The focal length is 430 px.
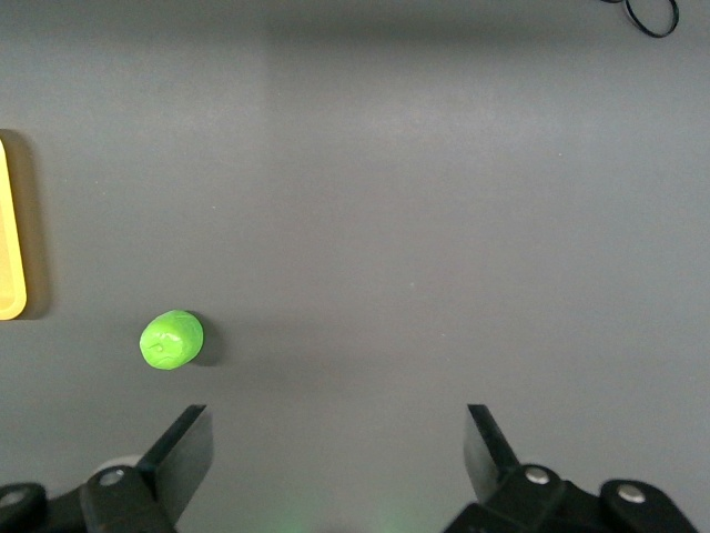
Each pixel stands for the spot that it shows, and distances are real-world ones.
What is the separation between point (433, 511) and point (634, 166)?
0.583 meters

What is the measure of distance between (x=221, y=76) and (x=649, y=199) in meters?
0.596

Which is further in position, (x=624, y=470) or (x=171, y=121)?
(x=624, y=470)

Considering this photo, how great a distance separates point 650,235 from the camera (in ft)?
1.921

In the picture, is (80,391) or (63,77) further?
(80,391)

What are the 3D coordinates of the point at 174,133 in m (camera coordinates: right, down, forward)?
(-0.245, -0.180, 0.572)

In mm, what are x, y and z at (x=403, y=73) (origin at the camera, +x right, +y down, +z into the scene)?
(59, -252, 555)

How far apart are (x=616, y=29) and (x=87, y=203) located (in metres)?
0.739

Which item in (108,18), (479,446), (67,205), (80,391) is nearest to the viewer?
(479,446)

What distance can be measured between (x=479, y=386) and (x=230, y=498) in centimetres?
42.4

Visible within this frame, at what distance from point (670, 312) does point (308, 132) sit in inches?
22.25

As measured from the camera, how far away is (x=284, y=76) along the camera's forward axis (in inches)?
21.95

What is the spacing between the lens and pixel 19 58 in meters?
0.559

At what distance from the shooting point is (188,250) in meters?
0.600

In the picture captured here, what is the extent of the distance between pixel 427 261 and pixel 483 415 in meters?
0.467

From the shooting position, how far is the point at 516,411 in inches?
24.95

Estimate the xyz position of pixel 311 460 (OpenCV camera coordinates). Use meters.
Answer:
(-0.071, 0.293, 0.653)

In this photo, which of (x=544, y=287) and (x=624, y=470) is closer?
(x=544, y=287)

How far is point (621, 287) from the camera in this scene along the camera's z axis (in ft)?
1.964

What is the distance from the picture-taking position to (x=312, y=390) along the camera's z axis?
24.93 inches

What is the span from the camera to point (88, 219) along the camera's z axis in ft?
1.949

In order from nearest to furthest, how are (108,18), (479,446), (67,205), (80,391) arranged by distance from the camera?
(479,446) < (108,18) < (67,205) < (80,391)

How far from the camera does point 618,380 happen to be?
623 mm
